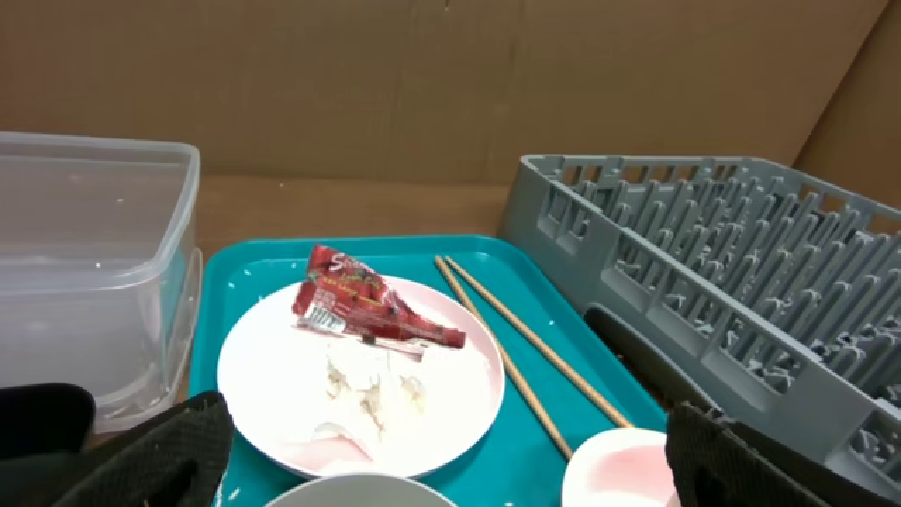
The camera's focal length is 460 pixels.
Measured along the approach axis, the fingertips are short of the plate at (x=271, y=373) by 15.6 cm.
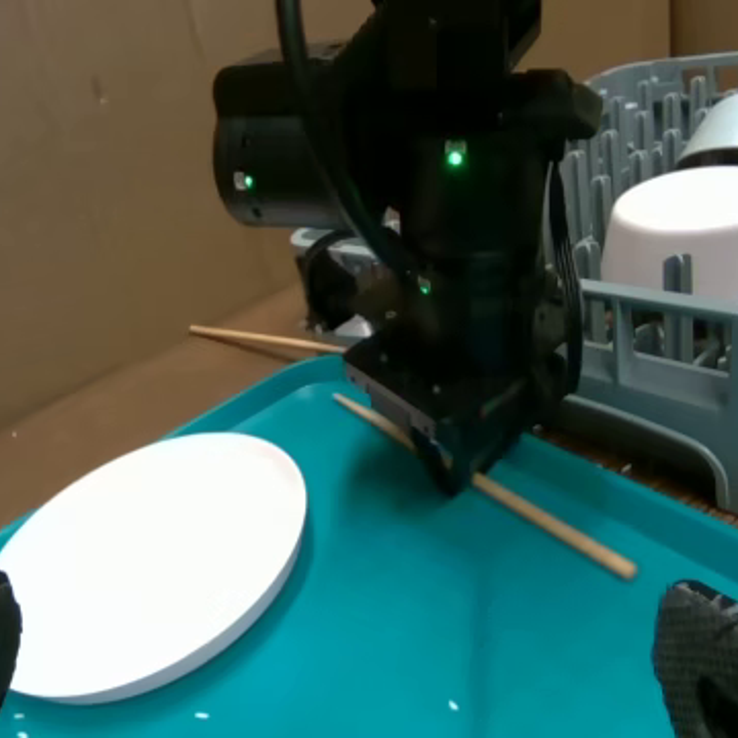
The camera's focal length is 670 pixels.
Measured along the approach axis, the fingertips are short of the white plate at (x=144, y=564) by 21.0 cm.
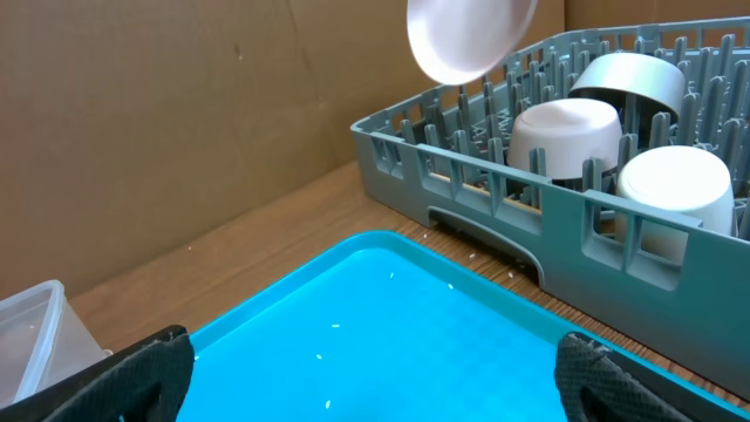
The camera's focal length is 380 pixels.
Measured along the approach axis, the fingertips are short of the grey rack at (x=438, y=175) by 30.8 cm.
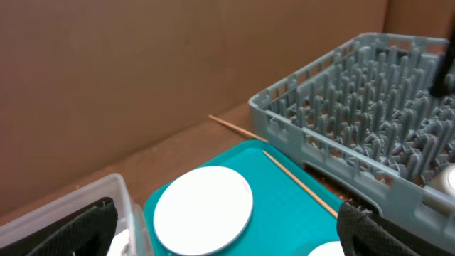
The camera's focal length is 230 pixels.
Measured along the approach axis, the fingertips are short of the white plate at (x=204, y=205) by 25.9 cm.
